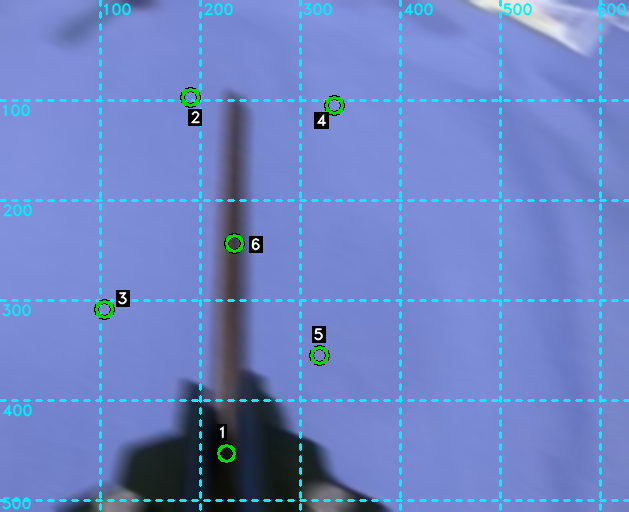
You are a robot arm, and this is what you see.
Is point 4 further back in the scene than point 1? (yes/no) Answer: yes
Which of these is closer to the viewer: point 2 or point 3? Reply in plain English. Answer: Point 3 is the nearer one.
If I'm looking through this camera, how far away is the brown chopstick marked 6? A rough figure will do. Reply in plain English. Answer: Around 152 millimetres.
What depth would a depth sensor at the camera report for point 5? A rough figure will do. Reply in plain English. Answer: Point 5 sits about 135 millimetres away.
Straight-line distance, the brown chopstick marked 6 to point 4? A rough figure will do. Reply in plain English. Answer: I'd say 65 millimetres.
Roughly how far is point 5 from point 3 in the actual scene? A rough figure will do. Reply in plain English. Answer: I get 61 millimetres.
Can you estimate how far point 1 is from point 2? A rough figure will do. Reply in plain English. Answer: About 132 millimetres, straight-line.
